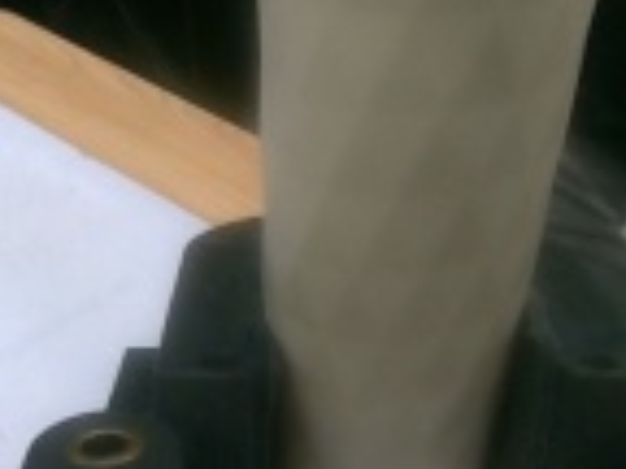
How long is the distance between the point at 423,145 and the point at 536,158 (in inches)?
0.41

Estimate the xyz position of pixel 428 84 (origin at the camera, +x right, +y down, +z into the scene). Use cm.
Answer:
(0.8, -1.0, 6.6)

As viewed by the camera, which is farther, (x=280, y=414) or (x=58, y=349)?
(x=58, y=349)

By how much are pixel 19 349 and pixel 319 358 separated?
0.266m

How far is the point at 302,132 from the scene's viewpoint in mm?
72

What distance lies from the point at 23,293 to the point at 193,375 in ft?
0.954

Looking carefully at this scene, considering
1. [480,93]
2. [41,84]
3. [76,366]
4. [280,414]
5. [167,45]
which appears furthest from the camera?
[167,45]

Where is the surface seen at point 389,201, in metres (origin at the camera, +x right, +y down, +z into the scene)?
(0.006, -0.002, 0.072)

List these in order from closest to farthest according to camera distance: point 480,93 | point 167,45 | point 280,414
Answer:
1. point 480,93
2. point 280,414
3. point 167,45

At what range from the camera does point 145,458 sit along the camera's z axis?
0.070 metres

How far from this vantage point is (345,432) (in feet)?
0.283

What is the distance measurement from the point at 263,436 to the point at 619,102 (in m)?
1.827

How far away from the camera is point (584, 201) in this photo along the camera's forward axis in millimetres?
1763

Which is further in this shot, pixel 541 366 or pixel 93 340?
pixel 93 340

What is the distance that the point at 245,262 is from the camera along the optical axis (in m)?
0.097

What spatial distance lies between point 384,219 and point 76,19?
1491mm

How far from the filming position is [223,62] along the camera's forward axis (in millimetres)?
1475

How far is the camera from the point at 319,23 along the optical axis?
6.6 centimetres

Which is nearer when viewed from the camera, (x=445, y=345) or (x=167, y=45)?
(x=445, y=345)

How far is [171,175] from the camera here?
46.1 cm

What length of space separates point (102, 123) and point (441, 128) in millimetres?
445

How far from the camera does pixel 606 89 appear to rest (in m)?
1.815

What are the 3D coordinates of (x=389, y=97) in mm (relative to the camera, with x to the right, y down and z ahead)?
(5, -10, 67)
